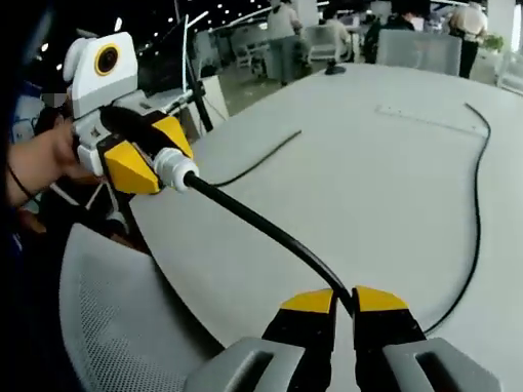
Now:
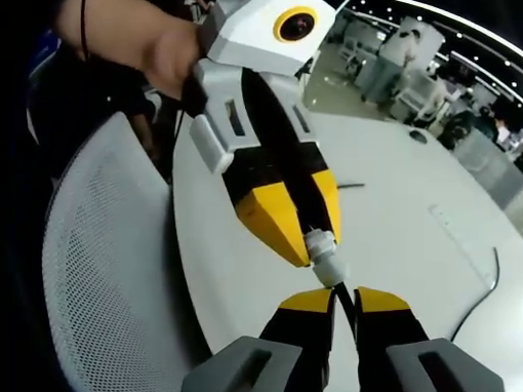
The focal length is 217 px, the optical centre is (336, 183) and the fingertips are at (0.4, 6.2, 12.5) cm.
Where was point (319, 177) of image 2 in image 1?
[159, 123]
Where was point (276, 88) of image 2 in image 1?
[123, 103]
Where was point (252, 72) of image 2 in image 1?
[105, 106]
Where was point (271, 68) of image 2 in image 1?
[114, 95]
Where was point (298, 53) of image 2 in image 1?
[122, 74]
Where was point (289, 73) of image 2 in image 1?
[129, 90]
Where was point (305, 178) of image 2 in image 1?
[147, 130]
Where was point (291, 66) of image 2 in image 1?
[125, 81]
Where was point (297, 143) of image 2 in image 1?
[141, 117]
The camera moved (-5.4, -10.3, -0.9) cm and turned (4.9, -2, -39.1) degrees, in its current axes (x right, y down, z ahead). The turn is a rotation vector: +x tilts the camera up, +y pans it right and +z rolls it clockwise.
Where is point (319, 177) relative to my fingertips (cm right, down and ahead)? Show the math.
In image 1: (159, 123)
Lens distortion: too large to triangulate
Depth by eye ~ 13.6 cm
Right of the camera = (x - centre x) * depth / focal length = (319 - 336) * 13.6 / 217 = -1.1 cm
Down from the camera = (y - centre y) * depth / focal length = (177 - 183) * 13.6 / 217 = -0.4 cm
Offset = (right, down, depth) - fingertips = (-1.1, -0.4, 13.6) - (0.4, 6.2, 12.5) = (-1.5, -6.6, 1.1) cm
Is that point where the fingertips would close? no
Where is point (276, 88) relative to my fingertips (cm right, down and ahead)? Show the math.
In image 1: (123, 103)
Lens distortion: too large to triangulate
Depth by eye ~ 14.3 cm
Right of the camera ~ -4.4 cm
Down from the camera ~ -6.9 cm
Offset = (right, down, depth) - fingertips = (-4.4, -6.9, 14.3) - (0.4, 6.2, 12.5) = (-4.8, -13.1, 1.8) cm
Is that point where the fingertips would close? no
